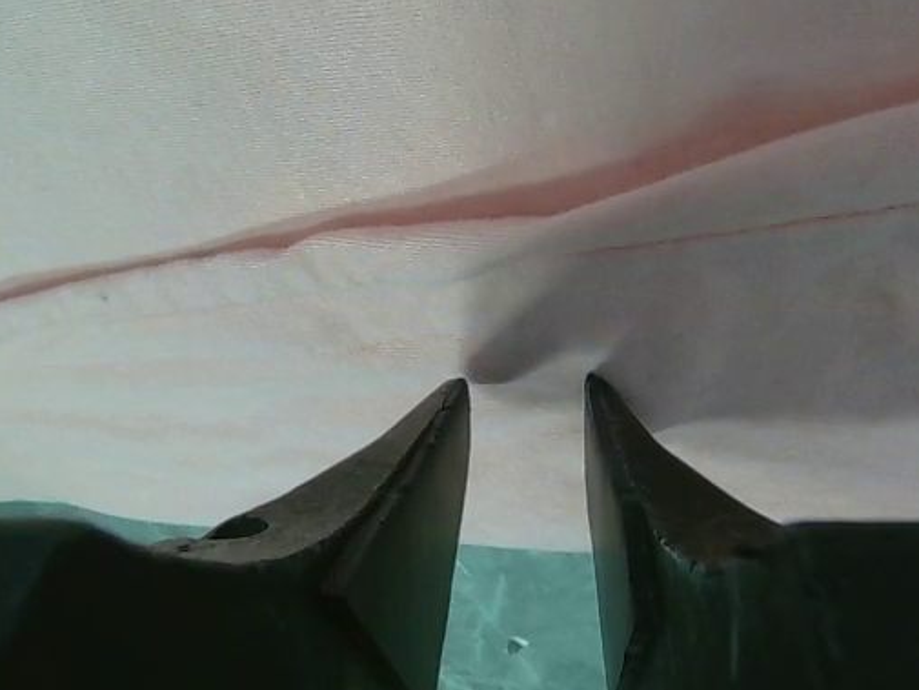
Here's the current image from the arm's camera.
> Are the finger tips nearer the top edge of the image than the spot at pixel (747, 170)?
no
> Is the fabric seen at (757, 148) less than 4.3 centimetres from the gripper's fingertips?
no
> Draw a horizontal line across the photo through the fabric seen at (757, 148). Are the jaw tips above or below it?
below
